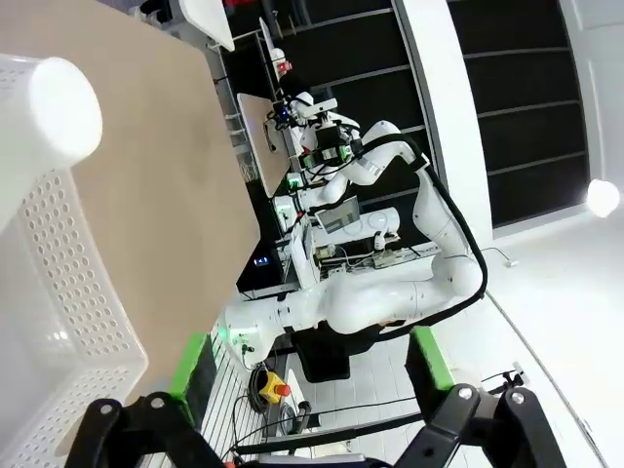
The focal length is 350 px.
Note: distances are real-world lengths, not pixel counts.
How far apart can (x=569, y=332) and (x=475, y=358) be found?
0.953 meters

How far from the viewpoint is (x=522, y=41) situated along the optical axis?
343.9cm

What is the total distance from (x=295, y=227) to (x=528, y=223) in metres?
3.973

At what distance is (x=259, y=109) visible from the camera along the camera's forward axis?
7.024 feet

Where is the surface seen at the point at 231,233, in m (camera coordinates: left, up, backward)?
(0.186, 0.015, -0.818)

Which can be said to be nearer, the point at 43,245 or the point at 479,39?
the point at 43,245

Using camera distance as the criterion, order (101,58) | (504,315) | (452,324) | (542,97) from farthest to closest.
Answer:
(542,97)
(452,324)
(504,315)
(101,58)

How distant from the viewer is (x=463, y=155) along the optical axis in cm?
408.9

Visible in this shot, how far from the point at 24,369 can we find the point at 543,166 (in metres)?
5.420

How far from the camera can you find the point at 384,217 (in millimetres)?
4028

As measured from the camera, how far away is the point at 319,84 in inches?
158.21

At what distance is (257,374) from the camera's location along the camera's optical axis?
1.019 metres

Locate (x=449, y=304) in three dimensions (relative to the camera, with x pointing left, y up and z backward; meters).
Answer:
(-0.379, -0.176, -0.901)

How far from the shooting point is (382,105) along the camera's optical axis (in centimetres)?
404.2

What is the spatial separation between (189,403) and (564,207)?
5.821 meters

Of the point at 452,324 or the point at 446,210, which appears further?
the point at 452,324

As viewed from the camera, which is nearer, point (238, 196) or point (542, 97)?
point (238, 196)

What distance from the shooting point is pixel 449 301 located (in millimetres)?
893

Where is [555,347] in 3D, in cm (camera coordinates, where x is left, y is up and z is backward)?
(-214.4, -94.3, -247.3)

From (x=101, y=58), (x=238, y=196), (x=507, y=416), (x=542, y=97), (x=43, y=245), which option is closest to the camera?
(x=507, y=416)

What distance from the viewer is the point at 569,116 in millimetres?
3803

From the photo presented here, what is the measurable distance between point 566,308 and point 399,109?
2.975 metres

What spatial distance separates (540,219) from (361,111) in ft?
10.024
